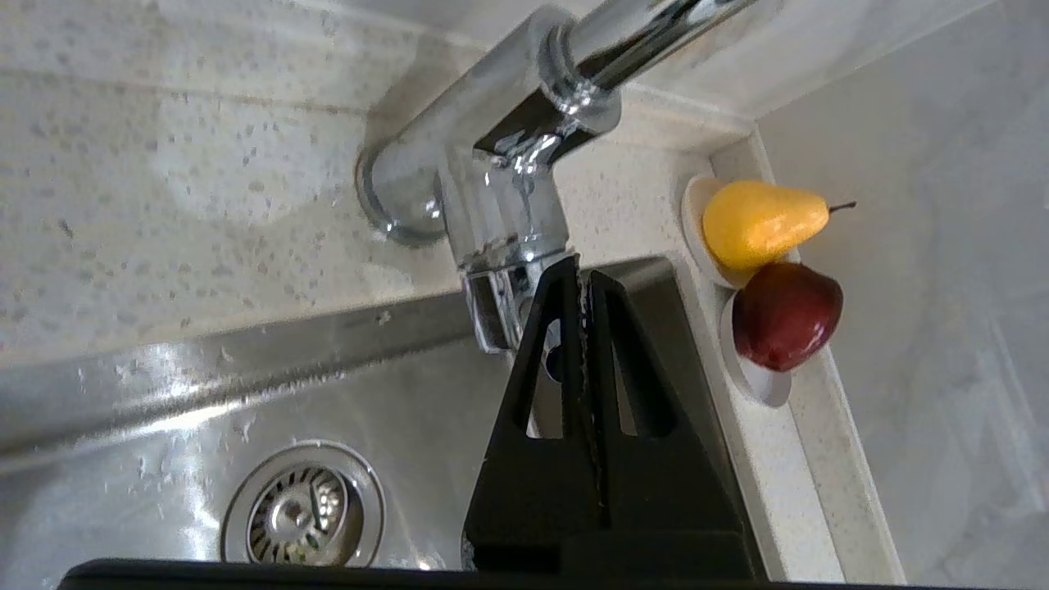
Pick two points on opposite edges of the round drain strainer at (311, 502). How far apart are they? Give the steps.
True size ≈ 10.6 cm
Endpoints: (234, 499), (381, 506)
Apparent size = √((381 − 234)² + (506 − 499)²) = 147 px
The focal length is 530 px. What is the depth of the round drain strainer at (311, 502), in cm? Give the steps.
Distance from the camera = focal length × true size / apparent size = 530 × 10.6 / 147 = 38.2 cm
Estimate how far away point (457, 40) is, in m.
0.244
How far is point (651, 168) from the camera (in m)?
0.439
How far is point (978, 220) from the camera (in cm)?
40.2
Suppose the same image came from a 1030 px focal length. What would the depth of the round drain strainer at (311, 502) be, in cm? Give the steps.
Distance from the camera = focal length × true size / apparent size = 1030 × 10.6 / 147 = 74.3 cm
